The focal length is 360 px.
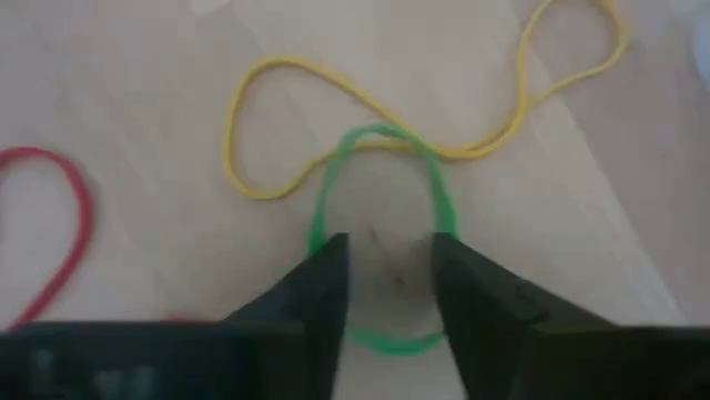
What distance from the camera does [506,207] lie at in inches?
3.95

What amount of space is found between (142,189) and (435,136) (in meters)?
0.079

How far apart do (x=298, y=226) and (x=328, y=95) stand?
0.037 meters

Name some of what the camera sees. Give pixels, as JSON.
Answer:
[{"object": "small green rubber band", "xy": [382, 130]}, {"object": "yellow band", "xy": [266, 122]}]

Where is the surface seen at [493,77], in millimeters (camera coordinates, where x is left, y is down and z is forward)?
(-40, -35, 103)

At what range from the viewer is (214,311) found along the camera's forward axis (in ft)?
0.300

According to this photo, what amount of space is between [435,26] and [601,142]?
0.058 metres

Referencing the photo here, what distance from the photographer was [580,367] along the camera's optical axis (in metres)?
0.047

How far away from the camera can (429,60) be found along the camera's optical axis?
0.102 metres

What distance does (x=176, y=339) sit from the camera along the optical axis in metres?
0.035

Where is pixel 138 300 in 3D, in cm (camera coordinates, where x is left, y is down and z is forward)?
(5.4, 2.5, 9.1)

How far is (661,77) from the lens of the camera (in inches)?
4.13

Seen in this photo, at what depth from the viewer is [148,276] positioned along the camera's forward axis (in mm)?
91

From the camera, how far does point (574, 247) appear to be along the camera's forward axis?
0.100m

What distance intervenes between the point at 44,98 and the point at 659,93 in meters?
0.173
